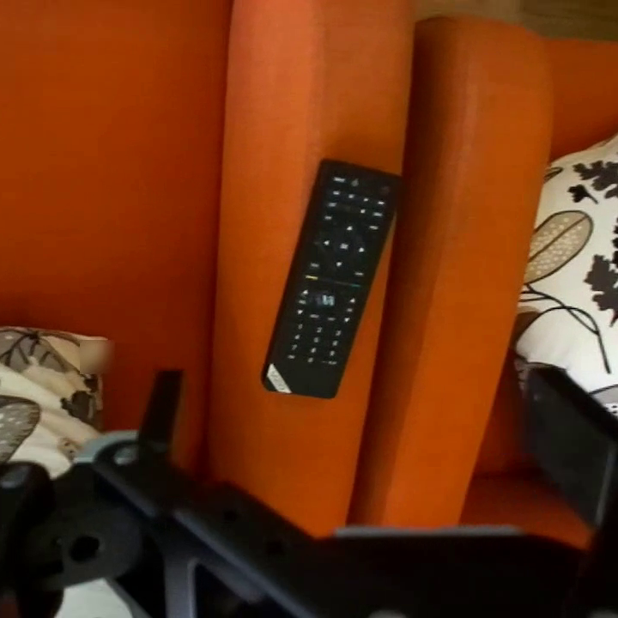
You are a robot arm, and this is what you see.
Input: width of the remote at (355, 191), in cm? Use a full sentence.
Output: Measured across, the remote at (355, 191) comes to 5.6 cm.
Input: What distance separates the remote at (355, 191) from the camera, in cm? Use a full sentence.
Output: The remote at (355, 191) is at a depth of 40.2 cm.
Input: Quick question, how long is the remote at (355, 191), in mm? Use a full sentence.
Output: End to end, the remote at (355, 191) spans about 160 mm.
